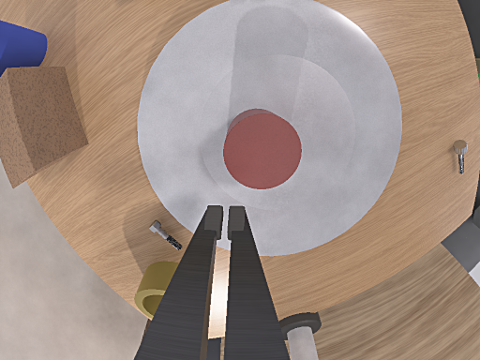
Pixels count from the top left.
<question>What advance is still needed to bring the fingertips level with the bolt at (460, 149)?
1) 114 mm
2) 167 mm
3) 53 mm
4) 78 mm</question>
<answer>4) 78 mm</answer>
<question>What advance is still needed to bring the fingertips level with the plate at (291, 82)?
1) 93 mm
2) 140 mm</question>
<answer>1) 93 mm</answer>
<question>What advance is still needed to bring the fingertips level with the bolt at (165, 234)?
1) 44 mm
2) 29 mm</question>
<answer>1) 44 mm</answer>
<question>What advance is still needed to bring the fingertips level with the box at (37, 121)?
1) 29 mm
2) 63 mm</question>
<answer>1) 29 mm</answer>
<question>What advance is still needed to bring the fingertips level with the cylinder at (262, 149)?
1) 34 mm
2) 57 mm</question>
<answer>1) 34 mm</answer>
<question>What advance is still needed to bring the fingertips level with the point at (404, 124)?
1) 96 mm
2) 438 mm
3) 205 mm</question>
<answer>1) 96 mm</answer>
